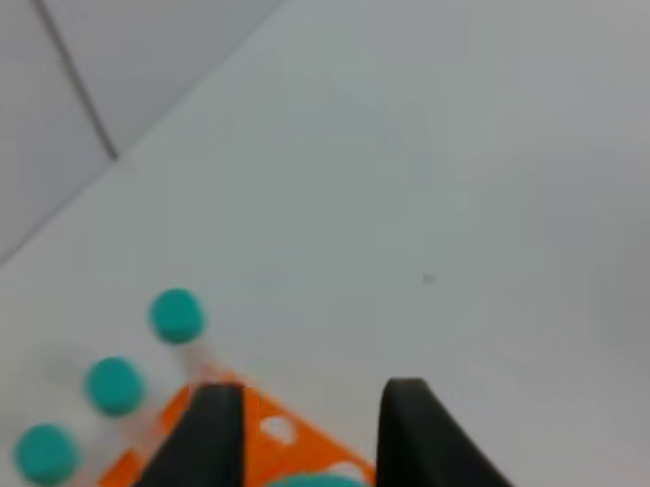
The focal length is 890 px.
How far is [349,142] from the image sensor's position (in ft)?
1.91

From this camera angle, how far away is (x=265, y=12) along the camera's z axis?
2.136 ft

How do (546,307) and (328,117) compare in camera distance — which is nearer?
(546,307)

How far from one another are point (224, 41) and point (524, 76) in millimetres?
208

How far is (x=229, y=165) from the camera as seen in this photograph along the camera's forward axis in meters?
0.59

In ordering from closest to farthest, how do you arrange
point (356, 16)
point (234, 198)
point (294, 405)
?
point (294, 405) → point (234, 198) → point (356, 16)

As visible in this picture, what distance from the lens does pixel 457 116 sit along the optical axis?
0.58 metres

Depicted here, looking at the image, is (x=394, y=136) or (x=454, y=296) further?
(x=394, y=136)

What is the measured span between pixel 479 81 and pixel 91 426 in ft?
1.09

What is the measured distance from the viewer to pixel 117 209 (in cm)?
57.6

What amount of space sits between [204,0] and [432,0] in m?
0.18

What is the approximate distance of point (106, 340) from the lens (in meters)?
0.51

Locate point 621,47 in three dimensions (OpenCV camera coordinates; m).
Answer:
(0.196, -0.130, 0.600)

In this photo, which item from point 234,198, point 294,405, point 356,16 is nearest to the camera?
point 294,405

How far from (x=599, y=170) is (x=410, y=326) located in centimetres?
15.4

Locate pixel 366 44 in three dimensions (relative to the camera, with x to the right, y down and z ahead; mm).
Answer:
(30, -146, 649)

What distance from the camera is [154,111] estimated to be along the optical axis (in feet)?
1.95

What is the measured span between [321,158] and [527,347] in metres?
0.20

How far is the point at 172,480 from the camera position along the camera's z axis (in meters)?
0.09

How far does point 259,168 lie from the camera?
584mm

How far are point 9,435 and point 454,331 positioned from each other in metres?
0.24

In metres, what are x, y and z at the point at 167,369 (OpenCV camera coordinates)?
(-0.087, 0.070, 0.489)

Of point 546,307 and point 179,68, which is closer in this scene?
point 546,307
